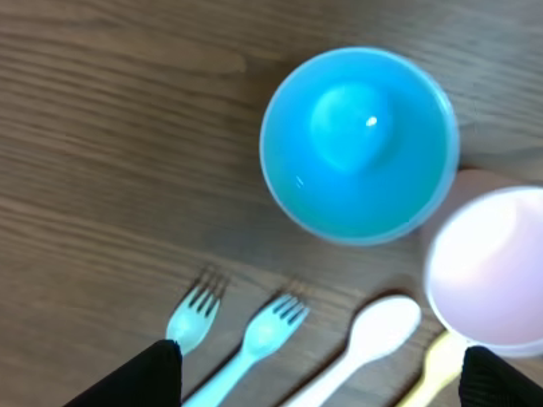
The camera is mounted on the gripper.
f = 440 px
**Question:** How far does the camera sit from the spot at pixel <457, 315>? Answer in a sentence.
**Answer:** The camera is separated from the spot at pixel <457, 315> by 19.0 cm.

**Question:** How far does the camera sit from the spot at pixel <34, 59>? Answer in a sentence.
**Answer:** The camera is separated from the spot at pixel <34, 59> by 26.8 cm.

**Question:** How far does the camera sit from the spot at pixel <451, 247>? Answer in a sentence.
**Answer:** The camera is separated from the spot at pixel <451, 247> by 25.0 cm.

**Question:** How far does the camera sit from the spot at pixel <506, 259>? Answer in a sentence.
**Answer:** The camera is separated from the spot at pixel <506, 259> by 23.0 cm.

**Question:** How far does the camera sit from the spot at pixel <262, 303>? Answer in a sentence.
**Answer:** The camera is separated from the spot at pixel <262, 303> by 28.8 cm.

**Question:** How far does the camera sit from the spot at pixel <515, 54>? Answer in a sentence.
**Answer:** The camera is separated from the spot at pixel <515, 54> by 22.1 cm.

